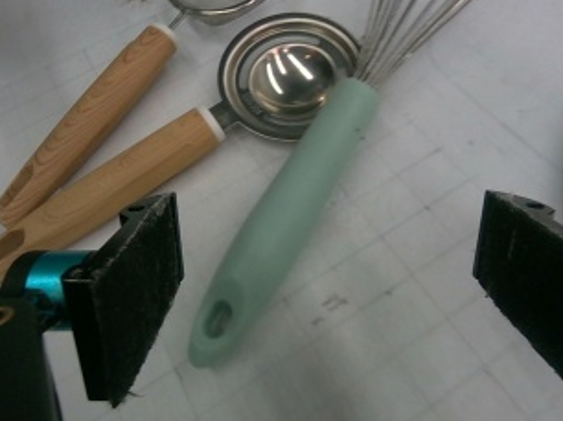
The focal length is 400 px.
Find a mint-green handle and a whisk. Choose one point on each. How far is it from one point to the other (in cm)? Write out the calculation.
Mint-green handle: pixel (275, 232), depth ≈ 14.6 cm
Whisk: pixel (414, 6), depth ≈ 22.7 cm
Offset in the image plane ≈ 14.4 cm
Depth offset = 22.7 - 14.6 = 8.1 cm
Total distance = sqrt(offset in the image plane^2 + depth offset^2) = sqrt(14.4^2 + 8.1^2) = 16.5 cm
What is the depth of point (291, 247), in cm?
14.9
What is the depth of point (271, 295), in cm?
14.6
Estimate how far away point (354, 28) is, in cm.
22.4
